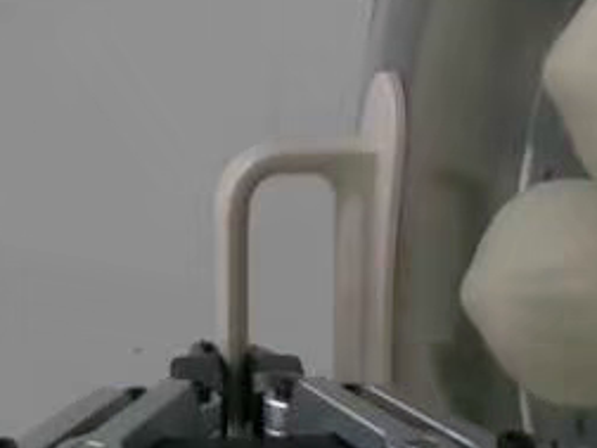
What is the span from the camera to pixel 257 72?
1.603 feet

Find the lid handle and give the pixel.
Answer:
[235,247]

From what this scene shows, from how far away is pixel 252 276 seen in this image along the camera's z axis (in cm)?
50.5

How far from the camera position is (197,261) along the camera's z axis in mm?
496

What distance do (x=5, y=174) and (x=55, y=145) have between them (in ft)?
0.117

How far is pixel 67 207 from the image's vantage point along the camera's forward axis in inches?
18.71

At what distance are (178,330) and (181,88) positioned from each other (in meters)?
0.153

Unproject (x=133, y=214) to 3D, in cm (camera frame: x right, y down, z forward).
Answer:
(-10.4, -0.6, 48.5)

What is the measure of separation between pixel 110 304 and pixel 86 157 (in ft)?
0.310

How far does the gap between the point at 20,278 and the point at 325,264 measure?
19.5cm

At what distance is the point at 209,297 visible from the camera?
500 mm

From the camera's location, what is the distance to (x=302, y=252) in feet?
1.671

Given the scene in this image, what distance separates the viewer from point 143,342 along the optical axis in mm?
497

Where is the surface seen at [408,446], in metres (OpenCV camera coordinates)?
(0.022, 0.045, 0.167)

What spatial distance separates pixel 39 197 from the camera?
0.470 m
